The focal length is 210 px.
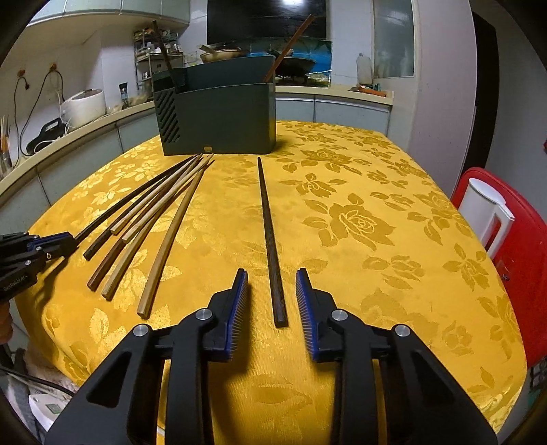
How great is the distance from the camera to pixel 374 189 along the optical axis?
0.230 m

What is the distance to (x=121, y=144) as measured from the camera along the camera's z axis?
72.4 centimetres

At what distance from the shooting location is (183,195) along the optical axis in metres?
0.222

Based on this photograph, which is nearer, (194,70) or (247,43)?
(194,70)

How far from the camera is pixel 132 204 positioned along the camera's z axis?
21.4 centimetres

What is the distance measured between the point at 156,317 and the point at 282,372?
0.265 ft

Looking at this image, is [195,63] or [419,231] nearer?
[419,231]

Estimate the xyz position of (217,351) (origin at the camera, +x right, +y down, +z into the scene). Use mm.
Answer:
(-18, 43, 60)

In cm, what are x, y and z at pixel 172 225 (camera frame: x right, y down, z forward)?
(-8.7, 0.1, 17.1)

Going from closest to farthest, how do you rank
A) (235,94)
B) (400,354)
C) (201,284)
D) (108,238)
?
(400,354)
(201,284)
(108,238)
(235,94)

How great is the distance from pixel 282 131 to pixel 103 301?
17.65 inches

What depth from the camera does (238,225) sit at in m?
0.178

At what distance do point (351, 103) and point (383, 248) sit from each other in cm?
96.2

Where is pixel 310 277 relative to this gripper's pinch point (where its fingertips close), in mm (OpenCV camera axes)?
(24, -2, 5)

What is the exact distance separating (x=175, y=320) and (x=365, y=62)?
1.589 metres

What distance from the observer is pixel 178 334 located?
0.062 metres

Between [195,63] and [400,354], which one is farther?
[195,63]

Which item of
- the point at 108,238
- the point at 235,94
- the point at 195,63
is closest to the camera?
the point at 108,238

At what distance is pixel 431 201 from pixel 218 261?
25.8 cm

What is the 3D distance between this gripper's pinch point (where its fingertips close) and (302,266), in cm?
2.5

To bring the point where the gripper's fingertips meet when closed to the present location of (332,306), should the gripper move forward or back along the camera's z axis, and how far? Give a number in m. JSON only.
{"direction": "back", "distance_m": 0.046}

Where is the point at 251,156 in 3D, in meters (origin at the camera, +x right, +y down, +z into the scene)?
(-0.031, -0.104, 0.311)

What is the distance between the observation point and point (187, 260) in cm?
14.6

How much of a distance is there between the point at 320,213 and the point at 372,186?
97 millimetres

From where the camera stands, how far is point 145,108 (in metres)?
0.790

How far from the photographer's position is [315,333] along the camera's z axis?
68 millimetres

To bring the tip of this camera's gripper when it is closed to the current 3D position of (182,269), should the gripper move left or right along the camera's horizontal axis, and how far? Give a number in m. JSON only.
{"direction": "left", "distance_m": 0.064}
